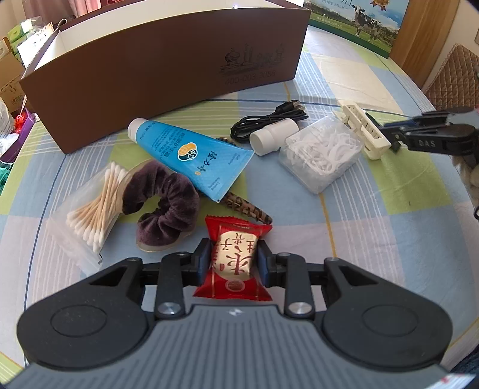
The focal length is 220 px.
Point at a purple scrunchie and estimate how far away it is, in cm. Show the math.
Pixel: (163, 203)
Endpoints: (140, 165), (178, 239)
Size in pixels = √((178 − 140)² + (239 − 165)²) = 83 px
Actual size ≈ 5.9 cm
Depth = focal length × actual size / size in pixels = 220 × 5.9 / 83 = 15.6 cm
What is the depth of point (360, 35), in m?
0.385
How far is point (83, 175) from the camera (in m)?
0.201
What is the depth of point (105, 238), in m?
0.154
